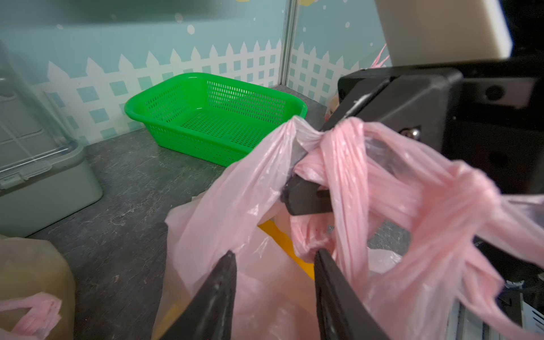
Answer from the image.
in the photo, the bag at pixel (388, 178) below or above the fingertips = Above.
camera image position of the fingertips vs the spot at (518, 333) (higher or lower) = Higher.
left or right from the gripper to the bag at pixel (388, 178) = Right.
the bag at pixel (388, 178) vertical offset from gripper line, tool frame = Up: 1.9 inches.
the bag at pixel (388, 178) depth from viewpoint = 3.0 inches.
